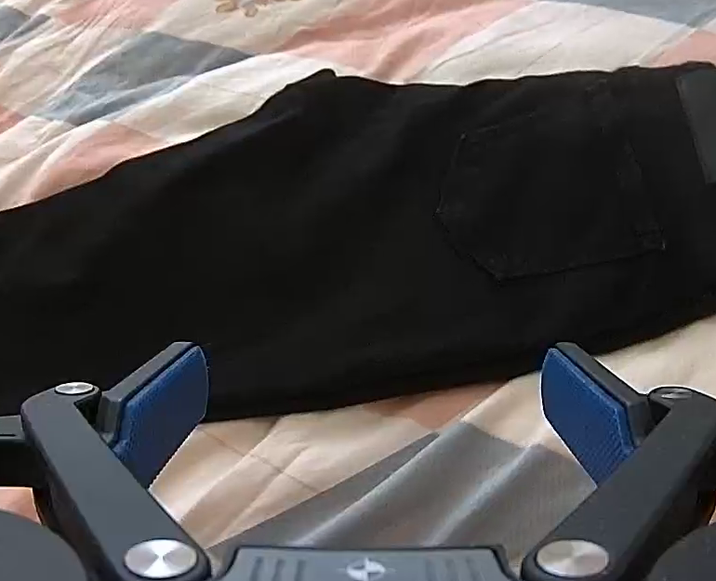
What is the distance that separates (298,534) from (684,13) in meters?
0.474

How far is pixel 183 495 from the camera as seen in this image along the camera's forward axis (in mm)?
372

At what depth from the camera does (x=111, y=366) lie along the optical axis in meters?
0.415

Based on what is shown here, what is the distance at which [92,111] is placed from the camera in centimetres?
55.5

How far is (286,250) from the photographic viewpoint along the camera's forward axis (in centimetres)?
42.3

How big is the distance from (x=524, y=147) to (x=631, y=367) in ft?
0.493

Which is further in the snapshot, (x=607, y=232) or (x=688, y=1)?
(x=688, y=1)

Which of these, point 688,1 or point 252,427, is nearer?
point 252,427

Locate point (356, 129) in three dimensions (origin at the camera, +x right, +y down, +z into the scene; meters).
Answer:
(-0.001, -0.106, 0.449)

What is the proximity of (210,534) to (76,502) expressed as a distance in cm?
31.3

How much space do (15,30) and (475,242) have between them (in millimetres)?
549

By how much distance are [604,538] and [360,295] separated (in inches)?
13.47

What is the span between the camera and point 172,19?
0.586 meters

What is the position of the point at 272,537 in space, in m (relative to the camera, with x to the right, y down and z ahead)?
(-0.046, 0.134, 0.356)

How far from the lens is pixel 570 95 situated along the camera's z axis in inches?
16.48

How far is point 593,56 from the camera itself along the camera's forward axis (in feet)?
1.550

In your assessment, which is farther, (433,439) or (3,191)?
(3,191)

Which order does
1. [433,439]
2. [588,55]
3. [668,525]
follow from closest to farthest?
[668,525]
[433,439]
[588,55]

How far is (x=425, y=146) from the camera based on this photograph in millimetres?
431

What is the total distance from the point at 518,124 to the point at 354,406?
0.660 feet

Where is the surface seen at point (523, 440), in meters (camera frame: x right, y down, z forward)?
(0.087, 0.081, 0.357)

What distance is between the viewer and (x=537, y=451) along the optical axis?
34.9 cm

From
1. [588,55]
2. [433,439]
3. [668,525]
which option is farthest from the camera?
[588,55]
